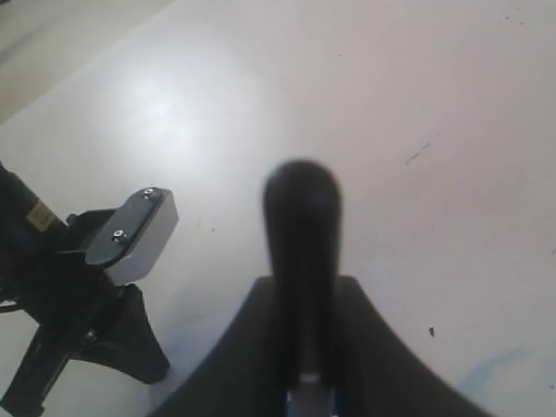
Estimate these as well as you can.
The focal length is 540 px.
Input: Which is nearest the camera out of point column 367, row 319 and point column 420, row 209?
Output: point column 367, row 319
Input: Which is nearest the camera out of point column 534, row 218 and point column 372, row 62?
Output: point column 534, row 218
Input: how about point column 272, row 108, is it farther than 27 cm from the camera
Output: yep
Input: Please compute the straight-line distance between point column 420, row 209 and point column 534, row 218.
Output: 8.6 cm
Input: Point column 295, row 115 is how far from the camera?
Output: 60.5 cm
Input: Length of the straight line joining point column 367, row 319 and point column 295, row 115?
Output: 52.3 cm
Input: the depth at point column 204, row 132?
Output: 67.0 cm
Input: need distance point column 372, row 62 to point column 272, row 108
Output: 12.8 cm
